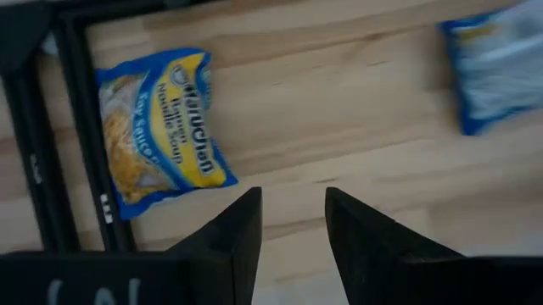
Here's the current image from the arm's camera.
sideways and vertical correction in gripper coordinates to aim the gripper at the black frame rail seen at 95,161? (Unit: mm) left 184; down 41
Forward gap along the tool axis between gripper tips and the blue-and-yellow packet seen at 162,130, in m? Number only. 0.132
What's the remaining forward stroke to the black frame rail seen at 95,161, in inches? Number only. 5.9
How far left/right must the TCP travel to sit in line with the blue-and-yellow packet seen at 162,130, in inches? left 4.2
